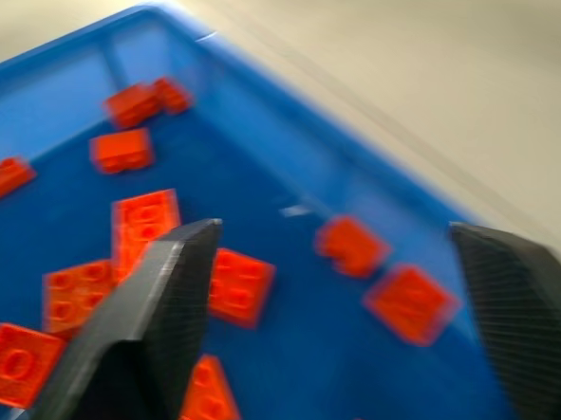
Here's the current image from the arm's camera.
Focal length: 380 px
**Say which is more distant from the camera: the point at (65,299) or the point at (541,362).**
the point at (65,299)

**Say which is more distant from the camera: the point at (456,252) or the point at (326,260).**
the point at (326,260)

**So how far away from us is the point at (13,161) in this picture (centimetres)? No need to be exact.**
roughly 23 centimeters

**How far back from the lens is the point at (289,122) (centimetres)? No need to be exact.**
roughly 22 centimeters

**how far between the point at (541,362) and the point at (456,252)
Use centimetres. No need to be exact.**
roughly 4 centimeters

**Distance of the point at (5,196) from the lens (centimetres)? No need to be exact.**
roughly 23 centimeters

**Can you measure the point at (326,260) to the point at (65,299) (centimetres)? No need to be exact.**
roughly 13 centimeters

